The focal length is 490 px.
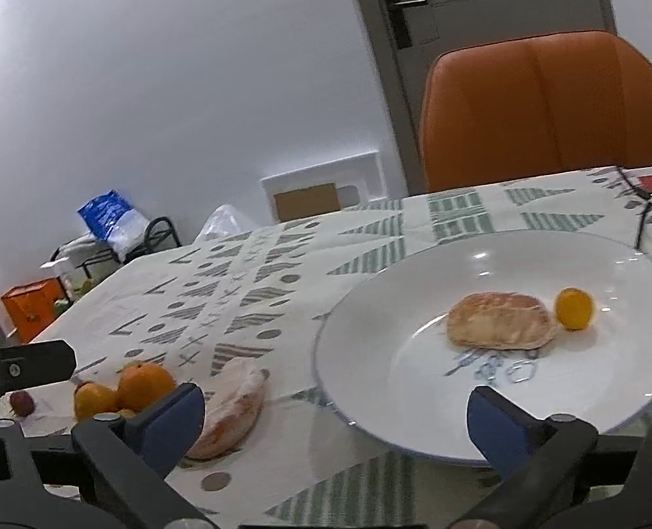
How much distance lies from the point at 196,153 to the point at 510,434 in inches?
76.37

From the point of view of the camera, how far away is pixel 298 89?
170.8 cm

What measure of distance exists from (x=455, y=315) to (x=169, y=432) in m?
0.218

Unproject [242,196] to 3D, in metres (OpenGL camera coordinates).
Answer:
(-0.334, 0.274, -1.928)

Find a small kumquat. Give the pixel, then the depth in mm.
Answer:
[574,308], 255 mm

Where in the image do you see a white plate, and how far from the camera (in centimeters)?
(385, 366), 28.3 centimeters

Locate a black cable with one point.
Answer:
[646,215]

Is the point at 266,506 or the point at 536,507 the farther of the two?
the point at 266,506

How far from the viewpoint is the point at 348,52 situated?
161.1 centimetres

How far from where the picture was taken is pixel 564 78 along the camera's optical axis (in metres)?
0.712

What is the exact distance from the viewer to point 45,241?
2.242 metres

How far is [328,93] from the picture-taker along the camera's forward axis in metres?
1.691

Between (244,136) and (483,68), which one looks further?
(244,136)

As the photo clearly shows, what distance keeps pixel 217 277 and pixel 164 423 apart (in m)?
0.418

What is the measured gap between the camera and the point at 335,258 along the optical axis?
464 millimetres

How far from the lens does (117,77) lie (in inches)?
71.27

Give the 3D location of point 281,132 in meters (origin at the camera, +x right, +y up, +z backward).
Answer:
(-0.166, 0.498, -1.789)

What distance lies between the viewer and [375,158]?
173.9 centimetres

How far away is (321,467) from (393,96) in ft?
5.234

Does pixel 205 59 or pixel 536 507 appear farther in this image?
pixel 205 59
